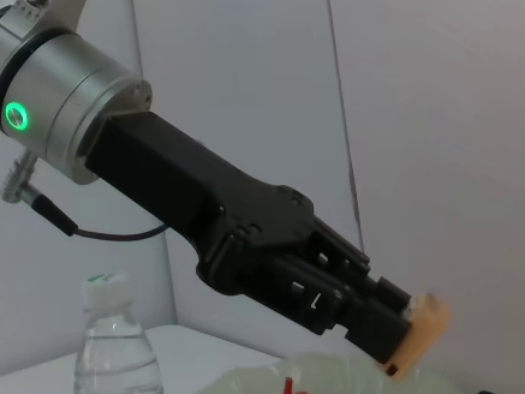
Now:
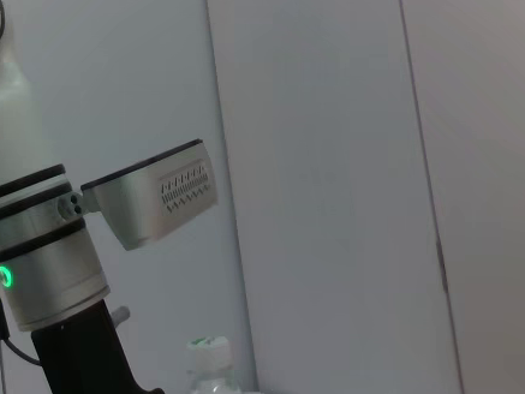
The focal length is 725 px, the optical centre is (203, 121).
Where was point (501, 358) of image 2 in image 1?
[409, 285]
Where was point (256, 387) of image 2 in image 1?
[175, 322]
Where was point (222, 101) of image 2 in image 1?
[139, 31]
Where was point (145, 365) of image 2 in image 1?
[60, 303]
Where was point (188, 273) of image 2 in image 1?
[103, 209]
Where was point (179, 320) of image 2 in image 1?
[95, 256]
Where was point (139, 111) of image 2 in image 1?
hidden
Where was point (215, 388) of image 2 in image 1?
[114, 325]
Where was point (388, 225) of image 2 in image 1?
[303, 156]
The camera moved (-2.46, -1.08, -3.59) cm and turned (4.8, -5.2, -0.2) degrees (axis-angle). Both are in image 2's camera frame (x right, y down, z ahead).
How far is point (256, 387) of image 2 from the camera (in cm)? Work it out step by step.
In image 1: (175, 322)
Lens distortion: small
Without the rotation = (175, 322) rotated by (-4.8, 5.2, 0.2) degrees = (240, 389)
Disparity in x = 240 - 256 = -16 px
Pixels from centre = 240 - 203 = 37 px
Depth = (focal length * move right - pixels from centre * move ahead) / disparity = (725 * (-2.46) - 37 * (-3.59)) / (-16) = (-1783.5 - (-132.83)) / (-16) = -1650.67 / (-16) = 103.2 cm
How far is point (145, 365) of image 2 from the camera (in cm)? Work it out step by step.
In image 1: (60, 303)
Lens distortion: small
Without the rotation = (60, 303) rotated by (-4.8, 5.2, 0.2) degrees = (124, 366)
Disparity in x = 124 - 145 = -21 px
Pixels from centre = 124 - 203 = -79 px
Depth = (focal length * move right - pixels from centre * move ahead) / disparity = (725 * (-2.46) - (-79) * (-3.59)) / (-21) = (-1783.5 - 283.61) / (-21) = -2067.11 / (-21) = 98.4 cm
